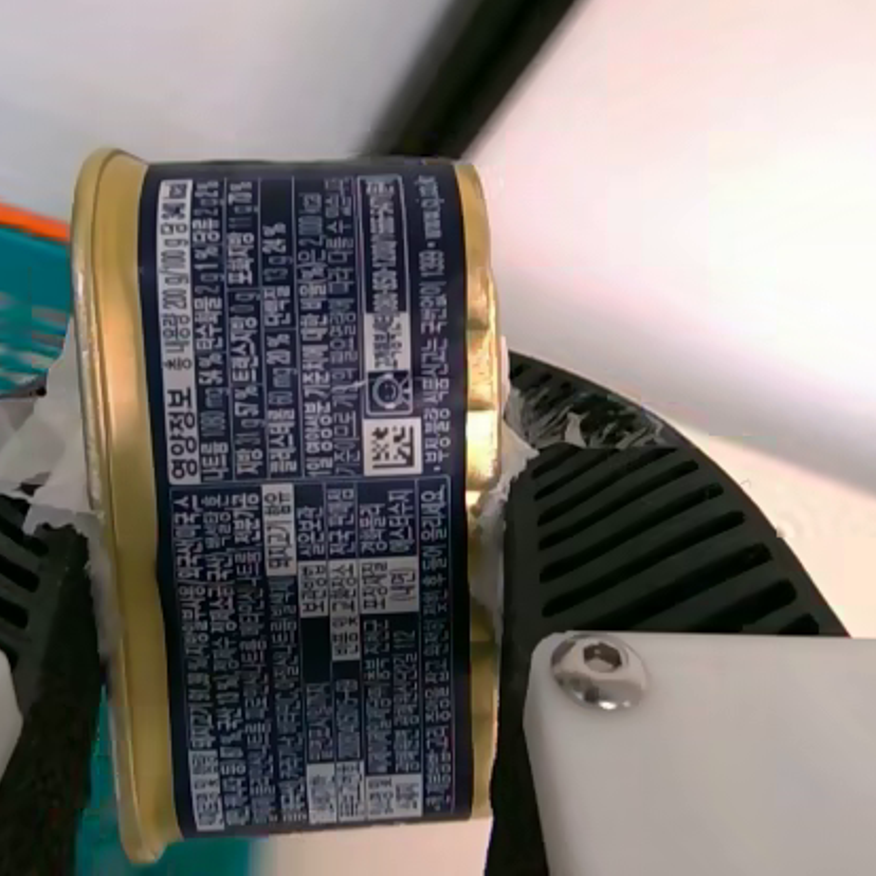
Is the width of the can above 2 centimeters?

yes

